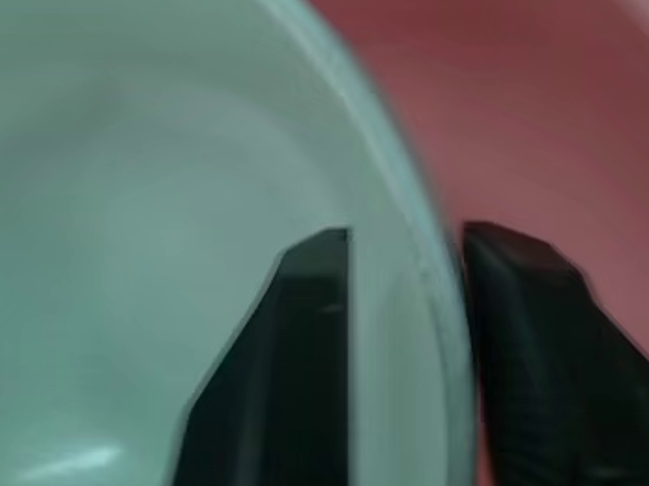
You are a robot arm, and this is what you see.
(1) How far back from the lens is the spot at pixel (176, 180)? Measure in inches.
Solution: around 5.2 inches
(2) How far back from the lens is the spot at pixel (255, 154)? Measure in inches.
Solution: around 4.8 inches
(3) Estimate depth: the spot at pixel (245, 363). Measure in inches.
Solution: around 2.8 inches
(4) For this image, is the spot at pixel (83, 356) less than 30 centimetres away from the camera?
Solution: yep
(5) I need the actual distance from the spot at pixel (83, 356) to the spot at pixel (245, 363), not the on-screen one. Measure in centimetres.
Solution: around 8.8 centimetres
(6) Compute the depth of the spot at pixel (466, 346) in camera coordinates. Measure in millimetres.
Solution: around 80 millimetres
